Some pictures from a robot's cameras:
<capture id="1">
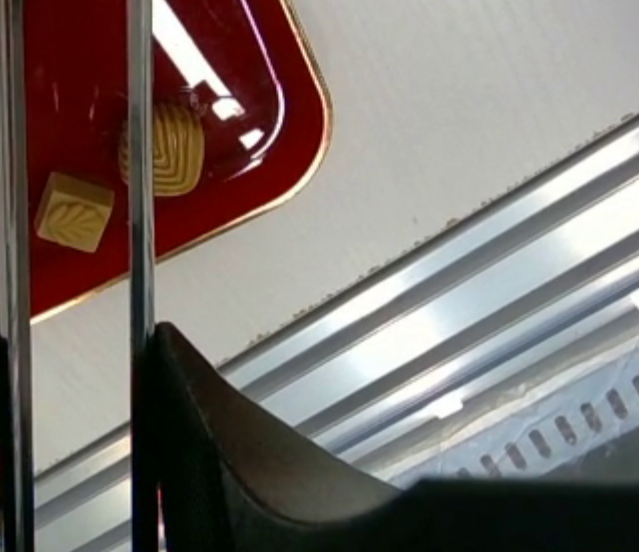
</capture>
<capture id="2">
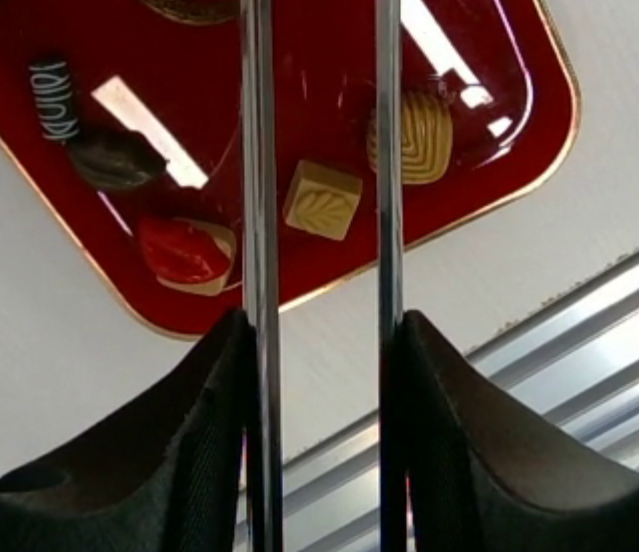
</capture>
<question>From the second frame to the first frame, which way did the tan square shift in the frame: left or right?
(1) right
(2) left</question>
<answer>(2)</answer>
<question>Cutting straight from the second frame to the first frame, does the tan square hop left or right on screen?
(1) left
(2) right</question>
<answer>(1)</answer>
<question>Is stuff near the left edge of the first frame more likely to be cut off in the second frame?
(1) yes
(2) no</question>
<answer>(2)</answer>
